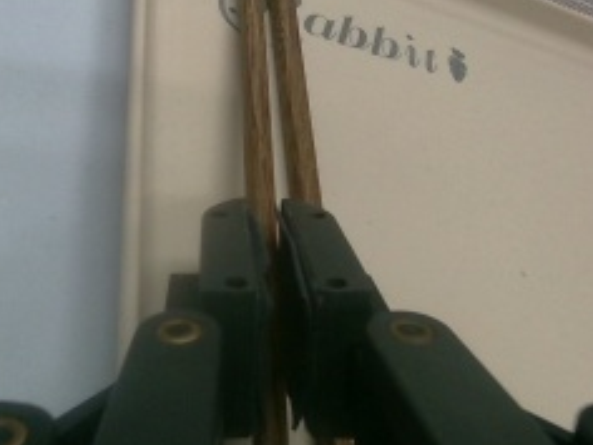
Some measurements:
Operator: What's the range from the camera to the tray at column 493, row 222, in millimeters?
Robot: 178
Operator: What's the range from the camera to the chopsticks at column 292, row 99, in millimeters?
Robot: 148
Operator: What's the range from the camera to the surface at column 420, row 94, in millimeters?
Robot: 193
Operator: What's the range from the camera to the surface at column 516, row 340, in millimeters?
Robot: 157
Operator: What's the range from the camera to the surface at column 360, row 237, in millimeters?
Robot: 145
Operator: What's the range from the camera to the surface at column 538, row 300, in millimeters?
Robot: 170
